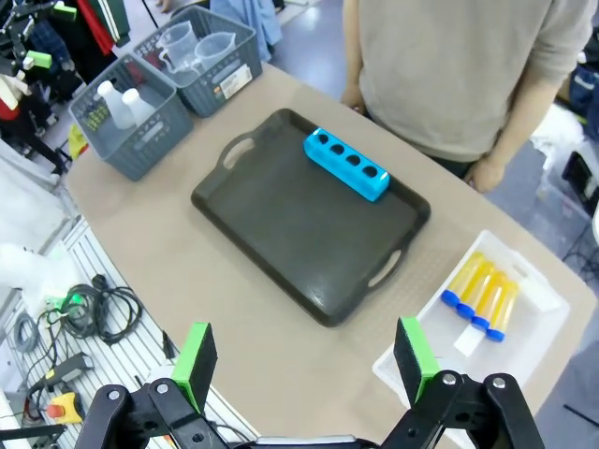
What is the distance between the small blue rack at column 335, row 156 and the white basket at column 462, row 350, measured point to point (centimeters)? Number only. 40.6
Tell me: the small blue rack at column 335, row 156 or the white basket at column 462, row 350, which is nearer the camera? white basket
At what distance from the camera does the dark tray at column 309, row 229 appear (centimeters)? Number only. 62.1
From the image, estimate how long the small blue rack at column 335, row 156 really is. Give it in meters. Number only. 0.173
